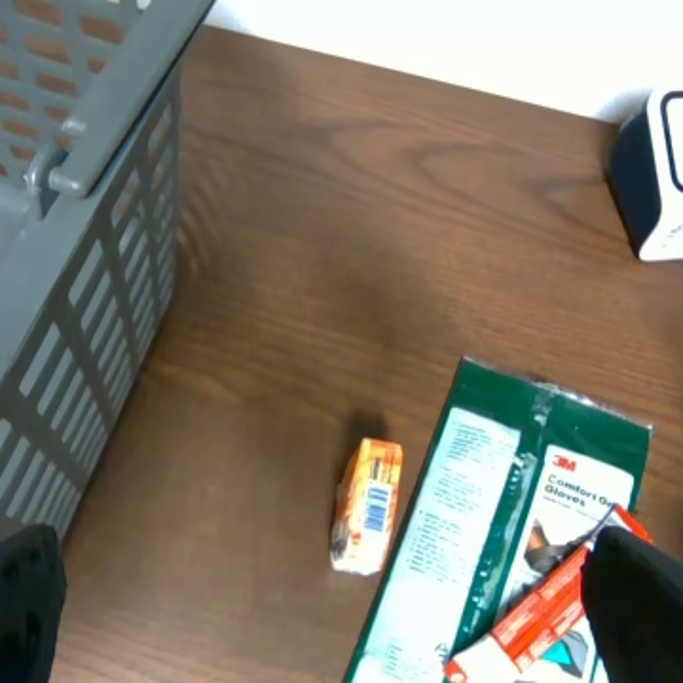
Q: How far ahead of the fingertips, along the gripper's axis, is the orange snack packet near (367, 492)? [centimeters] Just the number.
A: 21.7
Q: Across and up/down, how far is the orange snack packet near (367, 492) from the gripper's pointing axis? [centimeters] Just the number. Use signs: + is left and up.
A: [-3.0, -16.8]
